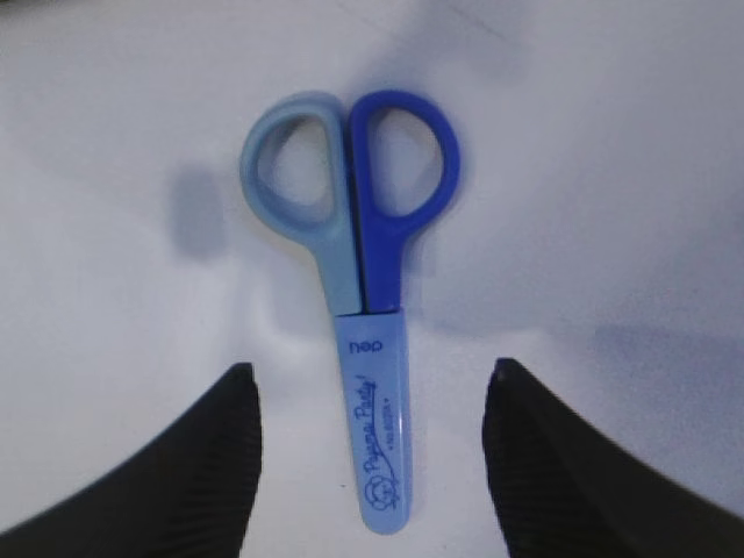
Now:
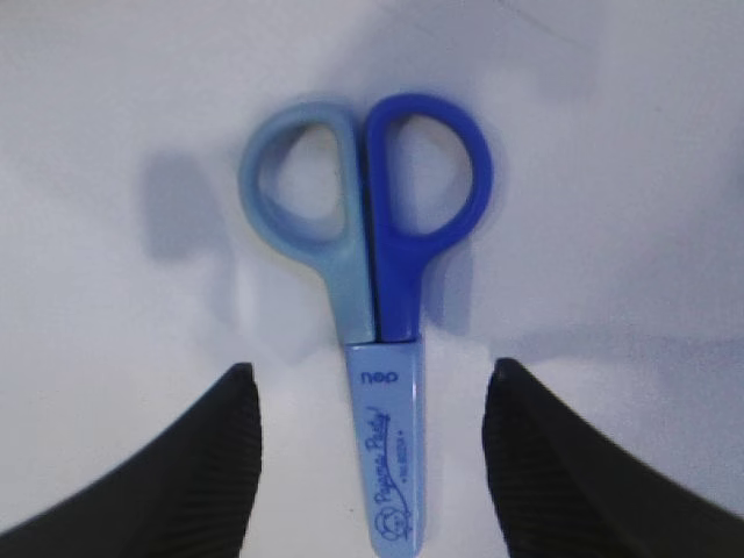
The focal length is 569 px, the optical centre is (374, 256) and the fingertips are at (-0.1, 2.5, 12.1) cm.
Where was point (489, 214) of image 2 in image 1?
[459, 196]
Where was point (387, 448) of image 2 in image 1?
[374, 415]
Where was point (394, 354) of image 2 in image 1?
[378, 324]
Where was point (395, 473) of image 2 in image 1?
[382, 441]
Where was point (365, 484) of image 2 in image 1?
[355, 452]
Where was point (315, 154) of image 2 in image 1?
[307, 147]
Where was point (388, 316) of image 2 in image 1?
[373, 289]
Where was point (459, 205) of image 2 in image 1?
[432, 188]
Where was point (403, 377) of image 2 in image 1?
[387, 346]
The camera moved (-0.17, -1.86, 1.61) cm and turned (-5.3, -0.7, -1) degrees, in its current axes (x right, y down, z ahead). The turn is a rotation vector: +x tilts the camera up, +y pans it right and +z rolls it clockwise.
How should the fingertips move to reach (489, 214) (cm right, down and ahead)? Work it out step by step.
Match in image 1: (459, 196)
Lens distortion: small
Without the rotation = (459, 196) rotated by (5.3, 0.7, 1) degrees = (469, 144)
Disparity in y = 144 − 214 = -70 px
Pixels from centre = 144 − 256 = -112 px
Depth = (focal length × move down − pixels from centre × move ahead) / disparity = (569 × (-1.86) − (-112) × 1.61) / (-70) = (-1058.34 − (-180.32)) / (-70) = -878.02 / (-70) = 12.5 cm
Right of the camera = (x − centre x) × depth / focal length = (489 − 374) × 12.5 / 569 = 2.5 cm
Down from the camera = (y − centre y) × depth / focal length = (214 − 256) × 12.5 / 569 = -0.9 cm
From the fingertips = (right, down, depth) − fingertips = (2.5, -0.9, 12.5) − (-0.1, 2.5, 12.1) = (2.6, -3.4, 0.4) cm
Between the fingers? no
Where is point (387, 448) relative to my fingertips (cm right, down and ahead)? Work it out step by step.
Match in image 1: (374, 415)
Lens distortion: small
Without the rotation = (374, 415) rotated by (5.3, 0.7, 1) degrees = (379, 360)
Disparity in y = 360 − 448 = -88 px
Pixels from centre = 360 − 256 = 104 px
Depth = (focal length × move down − pixels from centre × move ahead) / disparity = (569 × (-1.86) − 104 × 1.61) / (-88) = (-1058.34 − 167.44) / (-88) = -1225.78 / (-88) = 13.9 cm
Right of the camera = (x − centre x) × depth / focal length = (387 − 374) × 13.9 / 569 = 0.3 cm
Down from the camera = (y − centre y) × depth / focal length = (448 − 256) × 13.9 / 569 = 4.7 cm
From the fingertips = (right, down, depth) − fingertips = (0.3, 4.7, 13.9) − (-0.1, 2.5, 12.1) = (0.4, 2.2, 1.8) cm
Between the fingers? no
